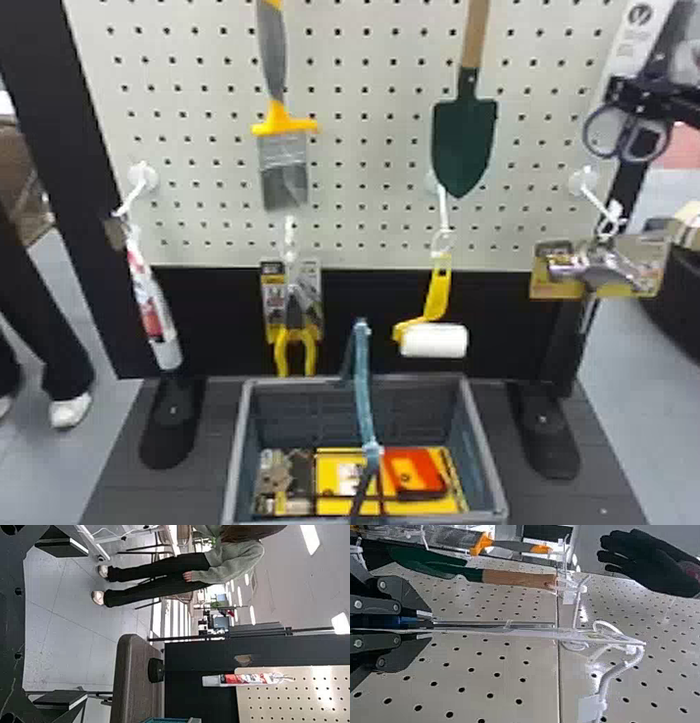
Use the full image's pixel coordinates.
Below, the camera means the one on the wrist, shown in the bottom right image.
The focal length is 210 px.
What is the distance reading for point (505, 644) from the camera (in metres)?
0.282

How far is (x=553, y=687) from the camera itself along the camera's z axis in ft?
0.741

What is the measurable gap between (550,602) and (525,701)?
24.1cm

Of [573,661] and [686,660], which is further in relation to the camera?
[686,660]

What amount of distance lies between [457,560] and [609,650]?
0.241 metres

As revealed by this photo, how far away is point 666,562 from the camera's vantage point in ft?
1.130

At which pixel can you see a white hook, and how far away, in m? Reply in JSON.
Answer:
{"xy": [615, 671], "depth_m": 0.116}

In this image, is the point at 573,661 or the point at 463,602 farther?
the point at 463,602

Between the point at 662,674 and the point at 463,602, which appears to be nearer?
the point at 662,674

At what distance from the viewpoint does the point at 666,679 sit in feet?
0.854

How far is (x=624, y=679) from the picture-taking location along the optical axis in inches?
9.89

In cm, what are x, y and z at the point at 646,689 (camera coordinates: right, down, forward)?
(13.6, 7.3, 24.2)

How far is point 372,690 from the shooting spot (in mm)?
192

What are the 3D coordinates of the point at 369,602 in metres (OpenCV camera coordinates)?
(-0.076, -0.011, 0.100)

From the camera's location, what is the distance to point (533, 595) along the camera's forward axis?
0.429 m

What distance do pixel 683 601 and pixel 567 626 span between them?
355 mm

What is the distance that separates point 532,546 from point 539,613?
5.16 inches

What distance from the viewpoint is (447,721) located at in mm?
178
